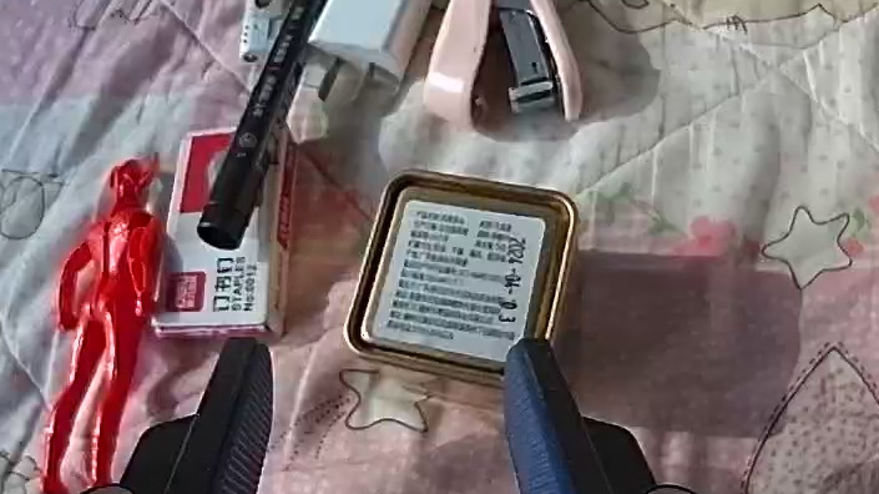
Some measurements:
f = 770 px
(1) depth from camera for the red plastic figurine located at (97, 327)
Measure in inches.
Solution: 9.1 in, roughly.
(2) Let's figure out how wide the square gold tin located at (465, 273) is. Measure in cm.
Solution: Just about 4.7 cm.
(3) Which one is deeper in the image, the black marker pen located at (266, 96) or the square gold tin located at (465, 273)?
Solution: It would be the black marker pen.
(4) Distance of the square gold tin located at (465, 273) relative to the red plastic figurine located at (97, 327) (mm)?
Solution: Roughly 128 mm.
